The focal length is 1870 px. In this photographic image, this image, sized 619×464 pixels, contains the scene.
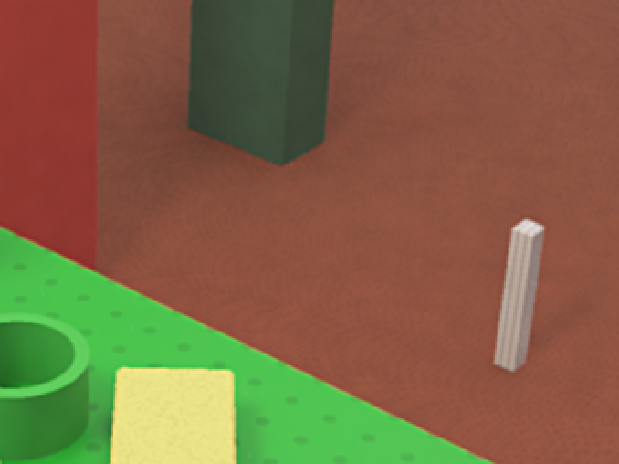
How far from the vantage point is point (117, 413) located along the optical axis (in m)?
1.151

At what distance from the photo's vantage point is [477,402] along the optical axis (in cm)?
286.6

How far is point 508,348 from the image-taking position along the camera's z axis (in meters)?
2.926

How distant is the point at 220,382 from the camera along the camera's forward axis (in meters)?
1.186
